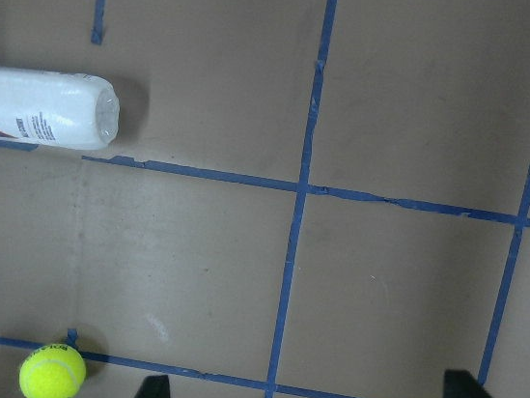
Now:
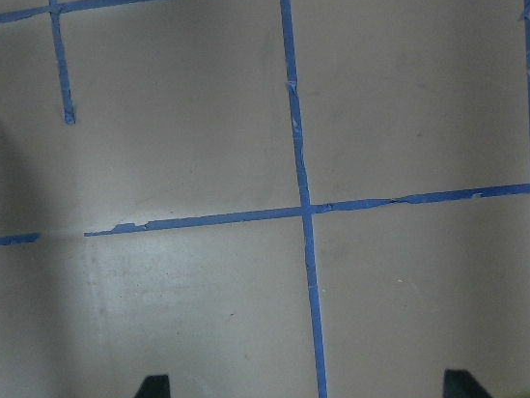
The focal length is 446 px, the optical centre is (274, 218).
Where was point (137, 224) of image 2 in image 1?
[136, 160]
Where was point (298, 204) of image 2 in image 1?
[296, 180]
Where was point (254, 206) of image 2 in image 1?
[254, 171]
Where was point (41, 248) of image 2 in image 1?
[35, 160]
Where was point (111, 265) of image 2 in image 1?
[101, 193]
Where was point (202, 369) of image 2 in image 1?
[164, 315]
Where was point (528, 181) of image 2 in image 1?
[515, 213]
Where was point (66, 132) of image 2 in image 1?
[88, 51]
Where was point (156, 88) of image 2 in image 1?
[189, 32]
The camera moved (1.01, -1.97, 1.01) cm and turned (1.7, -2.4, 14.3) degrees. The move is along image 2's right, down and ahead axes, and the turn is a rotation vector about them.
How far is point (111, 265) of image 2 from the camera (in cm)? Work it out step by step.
In image 1: (101, 193)
Lens distortion: small
Corrected for the turn = (101, 193) rotated by (-1.7, 2.4, -14.3) degrees = (123, 247)
Shift in y = 247 - 265 = -18 px
Pixels from centre = 247 - 218 = 29 px
Depth = (focal length * move down - pixels from centre * move ahead) / shift = (446 * (-1.97) - 29 * 1.01) / (-18) = (-878.62 - 29.29) / (-18) = -907.91 / (-18) = 50.4 cm
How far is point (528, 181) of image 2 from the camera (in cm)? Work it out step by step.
In image 1: (515, 213)
Lens distortion: small
Corrected for the turn = (515, 213) rotated by (-1.7, 2.4, -14.3) degrees = (532, 163)
Shift in y = 163 - 181 = -18 px
Pixels from centre = 163 - 218 = -55 px
Depth = (focal length * move down - pixels from centre * move ahead) / shift = (446 * (-1.97) - (-55) * 1.01) / (-18) = (-878.62 - (-55.55)) / (-18) = -823.07 / (-18) = 45.7 cm
